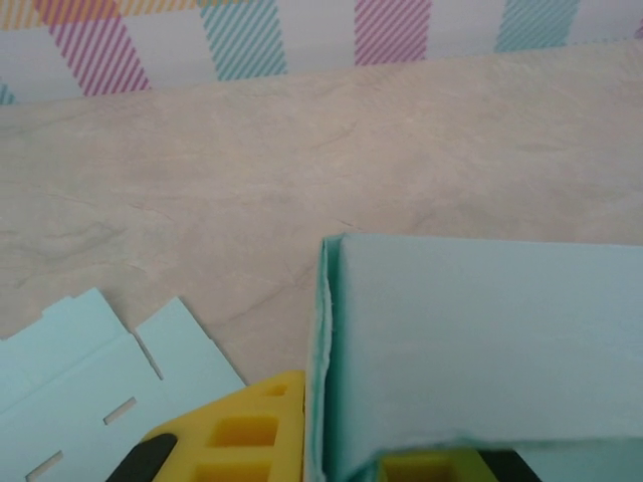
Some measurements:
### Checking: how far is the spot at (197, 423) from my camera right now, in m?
0.067 m

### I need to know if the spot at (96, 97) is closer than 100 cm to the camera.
Yep

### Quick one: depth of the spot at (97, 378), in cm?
25.0 cm

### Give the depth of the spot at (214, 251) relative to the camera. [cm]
31.1 cm

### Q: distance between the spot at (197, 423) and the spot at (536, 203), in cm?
32.3 cm

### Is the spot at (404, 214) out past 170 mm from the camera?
Yep

